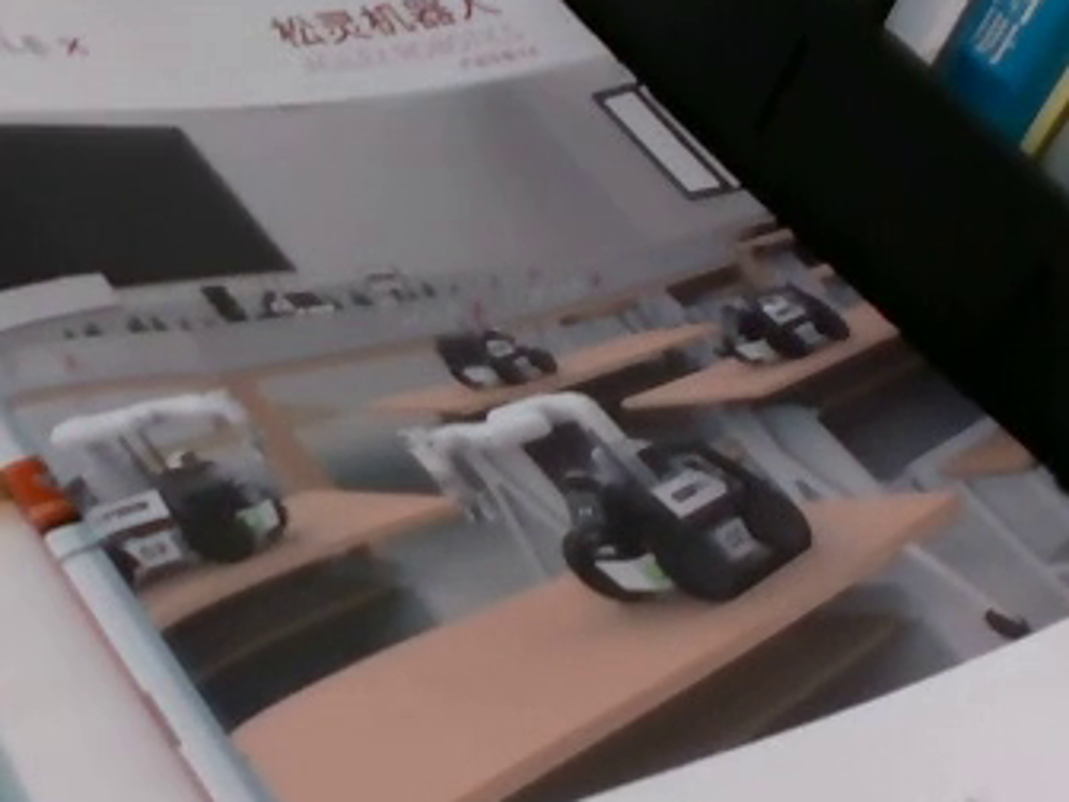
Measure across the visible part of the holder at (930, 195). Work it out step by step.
Real size ≈ 5.1 cm
Opposite edges: (871, 301), (1013, 146)
Size in the image = sqrt((1013 - 871)^2 + (301 - 146)^2) = 210 px
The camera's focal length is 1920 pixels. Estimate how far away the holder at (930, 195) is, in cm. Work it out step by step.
Distance = focal length * real size / size in the image = 1920 * 5.1 / 210 = 46.6 cm
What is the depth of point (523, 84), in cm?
48.6
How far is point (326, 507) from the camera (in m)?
0.361
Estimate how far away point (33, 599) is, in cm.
32.8
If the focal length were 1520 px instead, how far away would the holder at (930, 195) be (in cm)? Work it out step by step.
Distance = focal length * real size / size in the image = 1520 * 5.1 / 210 = 36.9 cm
